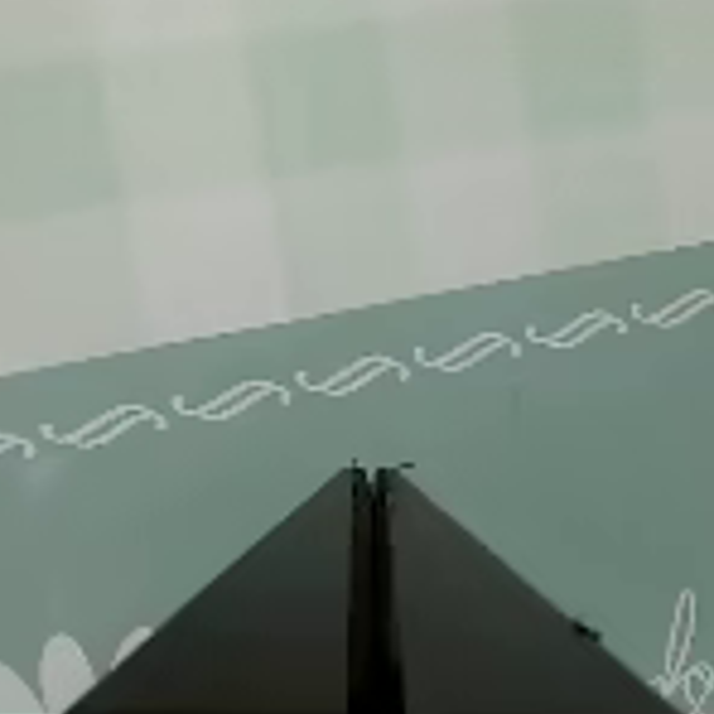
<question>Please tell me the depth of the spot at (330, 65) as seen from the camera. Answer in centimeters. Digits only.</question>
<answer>31.8</answer>
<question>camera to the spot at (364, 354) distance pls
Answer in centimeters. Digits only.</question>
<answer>32.6</answer>
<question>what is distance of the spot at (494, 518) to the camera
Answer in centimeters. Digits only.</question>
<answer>34.0</answer>
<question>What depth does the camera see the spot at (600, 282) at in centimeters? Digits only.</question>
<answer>34.3</answer>
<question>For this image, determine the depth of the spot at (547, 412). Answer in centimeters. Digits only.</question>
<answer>34.1</answer>
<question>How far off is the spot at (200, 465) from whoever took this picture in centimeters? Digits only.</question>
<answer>31.7</answer>
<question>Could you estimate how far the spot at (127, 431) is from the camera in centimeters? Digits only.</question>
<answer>31.2</answer>
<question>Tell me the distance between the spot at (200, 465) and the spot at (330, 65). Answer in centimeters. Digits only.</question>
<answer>11.5</answer>
